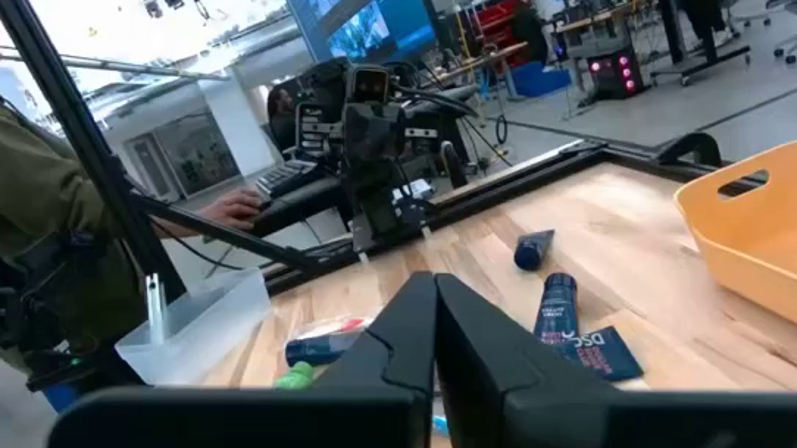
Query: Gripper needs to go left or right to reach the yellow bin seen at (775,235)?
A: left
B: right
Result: B: right
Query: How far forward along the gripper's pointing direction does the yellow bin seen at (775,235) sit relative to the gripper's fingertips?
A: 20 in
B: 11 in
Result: B: 11 in
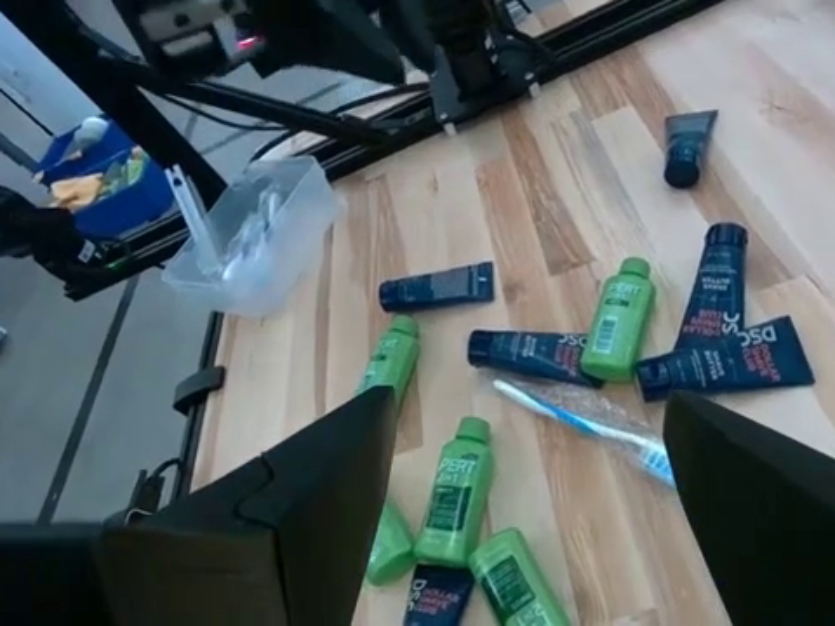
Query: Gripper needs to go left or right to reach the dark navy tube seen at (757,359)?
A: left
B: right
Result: B: right
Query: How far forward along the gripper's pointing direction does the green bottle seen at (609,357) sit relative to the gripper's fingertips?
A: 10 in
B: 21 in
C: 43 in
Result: A: 10 in
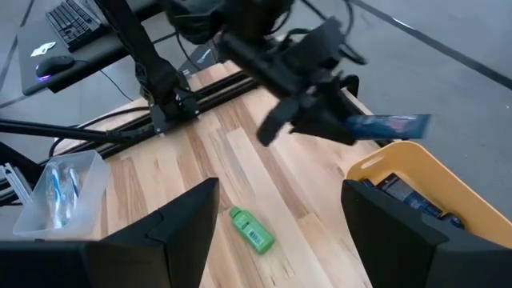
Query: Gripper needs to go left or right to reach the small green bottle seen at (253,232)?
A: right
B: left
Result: B: left
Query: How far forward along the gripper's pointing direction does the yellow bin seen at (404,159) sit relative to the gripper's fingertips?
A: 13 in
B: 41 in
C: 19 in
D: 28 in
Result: A: 13 in
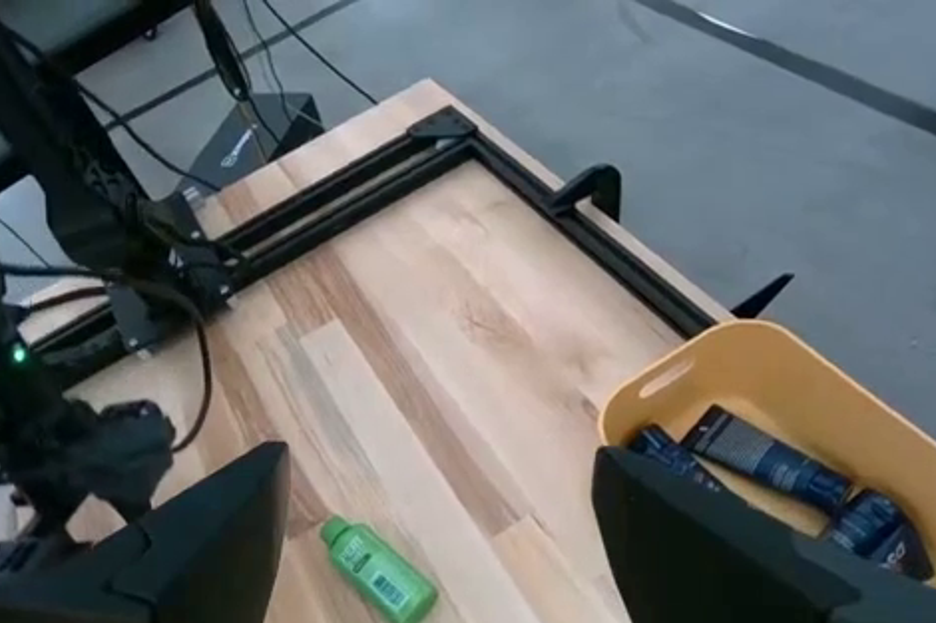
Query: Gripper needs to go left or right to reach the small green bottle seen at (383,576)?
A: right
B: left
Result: B: left
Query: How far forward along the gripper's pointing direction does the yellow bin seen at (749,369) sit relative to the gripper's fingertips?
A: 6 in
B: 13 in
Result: B: 13 in
